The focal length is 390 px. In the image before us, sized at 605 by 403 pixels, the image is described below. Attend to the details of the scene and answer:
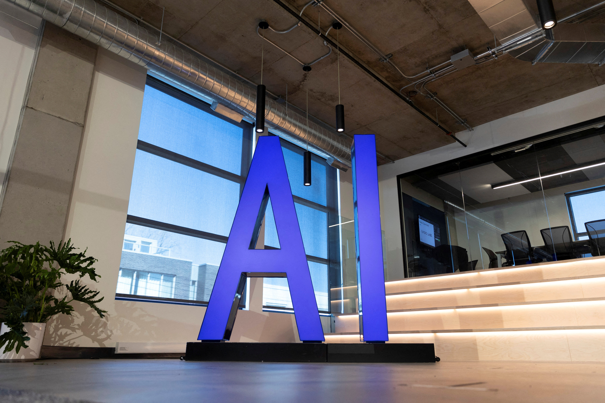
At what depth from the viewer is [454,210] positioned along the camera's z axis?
7777 millimetres

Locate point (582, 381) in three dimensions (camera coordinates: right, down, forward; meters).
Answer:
(0.90, 0.58, 1.25)

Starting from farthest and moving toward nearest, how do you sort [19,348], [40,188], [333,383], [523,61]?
[523,61] > [40,188] > [19,348] > [333,383]

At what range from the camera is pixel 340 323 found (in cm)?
586

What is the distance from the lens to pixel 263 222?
21.0 feet

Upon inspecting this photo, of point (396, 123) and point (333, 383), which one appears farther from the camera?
point (396, 123)

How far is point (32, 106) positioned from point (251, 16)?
2.77 metres

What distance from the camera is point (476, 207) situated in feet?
24.6

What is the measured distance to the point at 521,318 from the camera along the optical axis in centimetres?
418

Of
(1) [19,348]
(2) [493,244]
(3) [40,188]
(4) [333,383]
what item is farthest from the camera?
(2) [493,244]

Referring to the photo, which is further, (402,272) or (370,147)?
(402,272)

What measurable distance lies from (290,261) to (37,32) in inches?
157

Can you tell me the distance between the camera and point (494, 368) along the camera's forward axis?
207cm

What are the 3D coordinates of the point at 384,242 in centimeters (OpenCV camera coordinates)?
(151, 74, 714)

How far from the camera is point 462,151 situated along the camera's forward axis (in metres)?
7.94

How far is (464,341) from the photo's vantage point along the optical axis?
4.14m

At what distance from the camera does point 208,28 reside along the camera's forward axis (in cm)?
527

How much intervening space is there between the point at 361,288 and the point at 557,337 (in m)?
2.14

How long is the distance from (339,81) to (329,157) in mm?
1436

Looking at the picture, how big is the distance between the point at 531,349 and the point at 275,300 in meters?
3.72

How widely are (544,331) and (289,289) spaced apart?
264cm

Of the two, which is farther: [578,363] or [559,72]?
[559,72]

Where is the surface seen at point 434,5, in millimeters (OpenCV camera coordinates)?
(1684, -2499, 4957)
